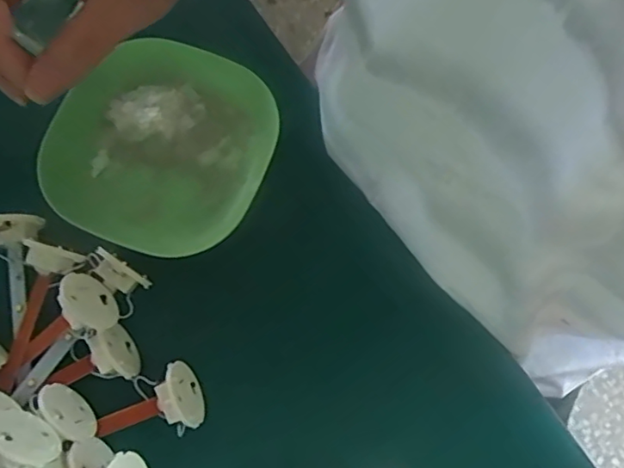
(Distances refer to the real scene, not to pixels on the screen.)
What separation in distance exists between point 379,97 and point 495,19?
3.55 inches

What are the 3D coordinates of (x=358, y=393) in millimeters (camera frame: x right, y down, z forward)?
(32, 111, 402)

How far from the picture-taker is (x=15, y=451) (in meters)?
0.28

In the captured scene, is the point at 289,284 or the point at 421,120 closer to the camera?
the point at 421,120

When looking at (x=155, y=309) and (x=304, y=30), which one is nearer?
(x=155, y=309)

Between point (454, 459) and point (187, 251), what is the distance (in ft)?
0.72

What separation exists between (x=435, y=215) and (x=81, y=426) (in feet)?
0.78

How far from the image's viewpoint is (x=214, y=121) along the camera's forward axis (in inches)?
16.49

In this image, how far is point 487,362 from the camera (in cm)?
40.9

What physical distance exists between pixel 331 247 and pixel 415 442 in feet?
0.49

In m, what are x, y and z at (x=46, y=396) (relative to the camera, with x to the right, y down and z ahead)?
(-0.153, 0.093, 0.333)

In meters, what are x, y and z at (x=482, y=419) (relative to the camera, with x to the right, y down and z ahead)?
(0.115, 0.125, 0.391)

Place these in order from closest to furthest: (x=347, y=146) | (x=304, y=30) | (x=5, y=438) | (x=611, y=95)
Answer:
(x=611, y=95), (x=5, y=438), (x=347, y=146), (x=304, y=30)

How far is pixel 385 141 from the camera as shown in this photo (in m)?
0.33

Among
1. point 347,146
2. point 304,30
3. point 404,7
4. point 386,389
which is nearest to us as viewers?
point 404,7

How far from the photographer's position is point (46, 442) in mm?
300

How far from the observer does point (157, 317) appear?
37.3cm

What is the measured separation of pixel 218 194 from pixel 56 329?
131 mm

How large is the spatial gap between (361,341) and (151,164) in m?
0.19

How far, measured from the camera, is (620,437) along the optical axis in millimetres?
1076

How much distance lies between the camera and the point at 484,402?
39.7cm

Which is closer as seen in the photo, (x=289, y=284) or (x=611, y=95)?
(x=611, y=95)

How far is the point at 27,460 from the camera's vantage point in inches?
11.13
